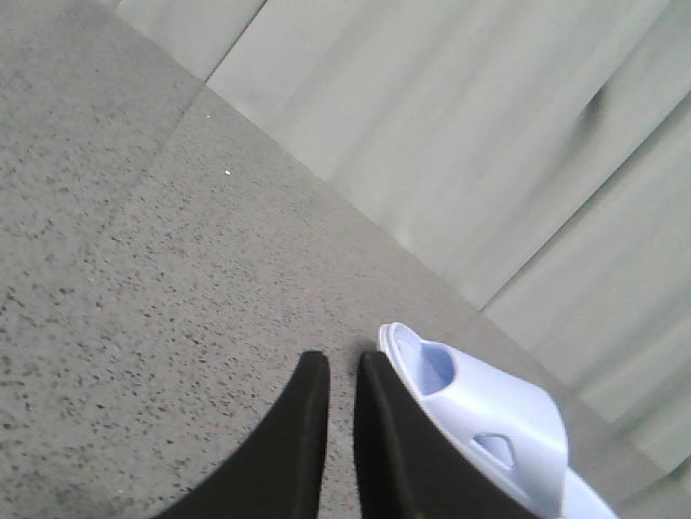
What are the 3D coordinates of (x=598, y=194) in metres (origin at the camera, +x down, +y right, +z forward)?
(-0.052, 0.301, 0.639)

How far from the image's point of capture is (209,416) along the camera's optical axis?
222 mm

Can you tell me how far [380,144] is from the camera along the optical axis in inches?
25.05

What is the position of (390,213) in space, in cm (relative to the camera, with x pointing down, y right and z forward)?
(-3.1, 5.5, 66.5)

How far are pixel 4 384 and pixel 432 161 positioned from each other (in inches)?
21.03

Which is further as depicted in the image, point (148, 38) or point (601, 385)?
point (601, 385)

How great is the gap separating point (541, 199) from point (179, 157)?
0.44 meters

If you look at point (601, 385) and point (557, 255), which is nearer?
point (557, 255)

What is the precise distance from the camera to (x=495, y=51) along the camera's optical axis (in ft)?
1.98

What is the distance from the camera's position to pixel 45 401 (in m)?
0.17

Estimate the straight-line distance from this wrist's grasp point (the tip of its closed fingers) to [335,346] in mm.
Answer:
231

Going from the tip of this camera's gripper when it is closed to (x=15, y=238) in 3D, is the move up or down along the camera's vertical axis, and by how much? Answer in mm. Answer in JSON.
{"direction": "up", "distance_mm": 33}

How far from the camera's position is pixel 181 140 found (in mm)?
433

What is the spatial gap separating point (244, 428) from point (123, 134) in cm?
23.3

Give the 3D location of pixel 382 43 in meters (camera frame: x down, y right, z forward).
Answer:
(-0.215, 0.041, 0.593)

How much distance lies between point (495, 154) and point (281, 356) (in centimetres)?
43.3

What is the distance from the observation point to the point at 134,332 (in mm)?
228

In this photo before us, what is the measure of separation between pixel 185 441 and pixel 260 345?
87 mm

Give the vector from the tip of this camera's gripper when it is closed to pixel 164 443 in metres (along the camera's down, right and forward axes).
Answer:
(0.042, -0.066, 0.080)

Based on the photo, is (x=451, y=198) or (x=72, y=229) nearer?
(x=72, y=229)

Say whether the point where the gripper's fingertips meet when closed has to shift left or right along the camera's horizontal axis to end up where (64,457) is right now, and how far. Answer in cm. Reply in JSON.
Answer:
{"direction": "left", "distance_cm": 8.7}

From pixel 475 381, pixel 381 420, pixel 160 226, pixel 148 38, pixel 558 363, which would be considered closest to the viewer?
pixel 381 420

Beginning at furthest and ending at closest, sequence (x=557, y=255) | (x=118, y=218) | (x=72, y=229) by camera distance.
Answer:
(x=557, y=255) > (x=118, y=218) > (x=72, y=229)

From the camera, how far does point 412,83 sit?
0.61m

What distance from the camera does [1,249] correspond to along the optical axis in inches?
8.37

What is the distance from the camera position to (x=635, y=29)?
580 mm

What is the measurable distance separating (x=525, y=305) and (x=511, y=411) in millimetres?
399
